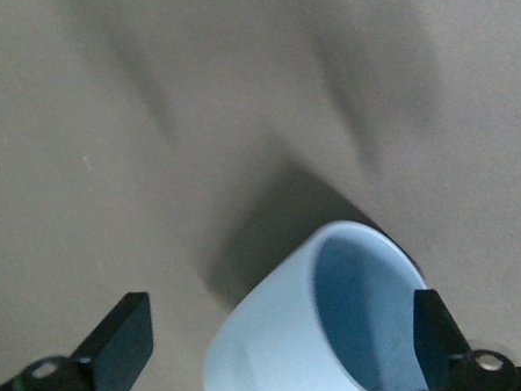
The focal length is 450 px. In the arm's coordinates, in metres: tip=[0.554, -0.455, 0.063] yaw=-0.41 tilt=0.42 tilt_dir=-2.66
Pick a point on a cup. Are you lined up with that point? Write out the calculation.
Cup: pixel (309, 342)
Where the gripper would land: (288, 310)
Gap right in the image: about 0.011 m
Gap up in the image: about -0.005 m
Image right, in the arm's axes = (cos(yaw), sin(yaw)) = (cos(-0.41), sin(-0.41)) = (0.917, -0.399)
Image up, in the arm's axes = (-sin(yaw), cos(yaw)) = (0.399, 0.917)
Move = gap right * image right + gap up * image up = 0.011 * (0.917, -0.399) + (-0.005) * (0.399, 0.917) = (0.008, -0.009) m
New position = tip + move = (0.554, -0.455) + (0.008, -0.009) = (0.562, -0.464) m
Length of the move = sqrt(0.008^2 + (-0.009)^2) = 0.012 m
Lined up (within 0.02 m)? 0.012 < 0.02, so yes
